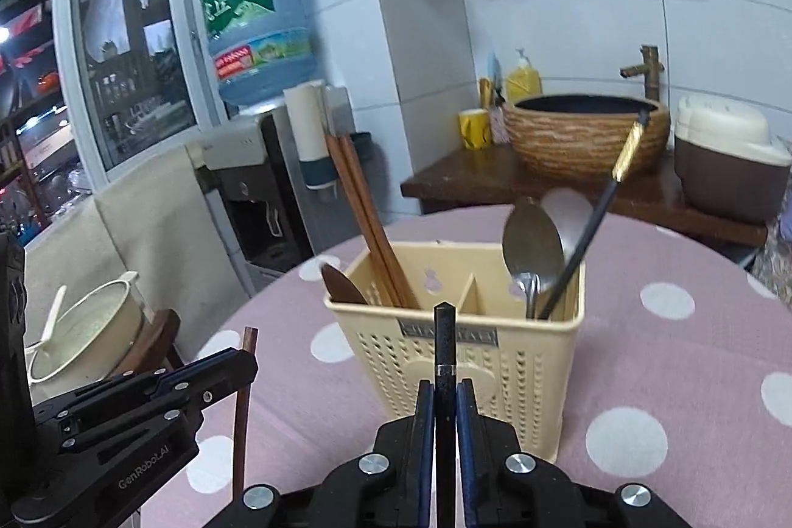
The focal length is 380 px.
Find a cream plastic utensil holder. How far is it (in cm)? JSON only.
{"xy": [515, 360], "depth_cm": 18.8}
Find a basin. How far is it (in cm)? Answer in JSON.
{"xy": [573, 135], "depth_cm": 61.3}
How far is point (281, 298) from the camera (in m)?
0.517
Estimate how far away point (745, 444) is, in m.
0.221
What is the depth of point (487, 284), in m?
0.246
